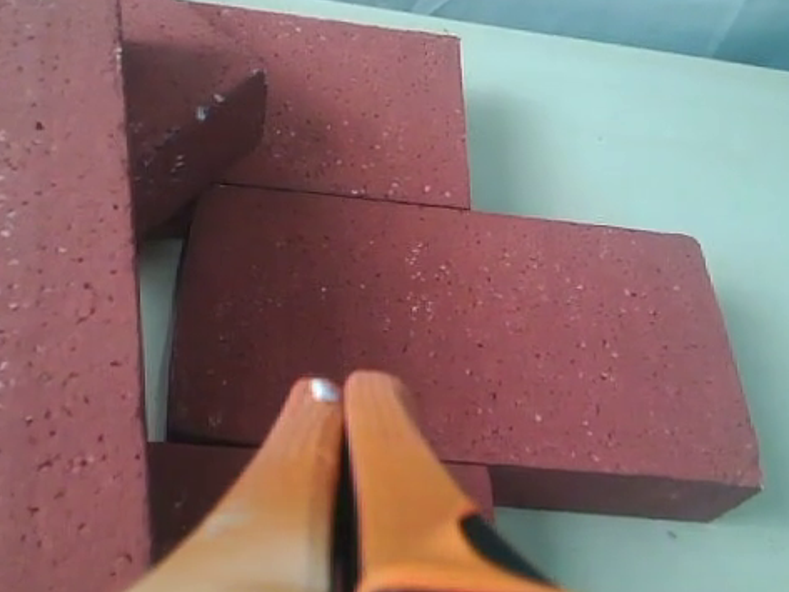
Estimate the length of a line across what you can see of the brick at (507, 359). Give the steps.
True size ~ 23.6 cm
Edges: (177, 324), (739, 385)
Size in the image = sqrt((739 - 177)**2 + (385 - 324)**2) = 565 px
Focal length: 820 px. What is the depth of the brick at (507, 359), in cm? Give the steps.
Distance from the camera = focal length * true size / size in the image = 820 * 23.6 / 565 = 34.3 cm
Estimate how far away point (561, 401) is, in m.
0.33
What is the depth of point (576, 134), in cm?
49.8
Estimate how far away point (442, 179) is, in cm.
39.5
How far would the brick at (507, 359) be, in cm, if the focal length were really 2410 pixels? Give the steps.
Distance from the camera = focal length * true size / size in the image = 2410 * 23.6 / 565 = 100.7 cm
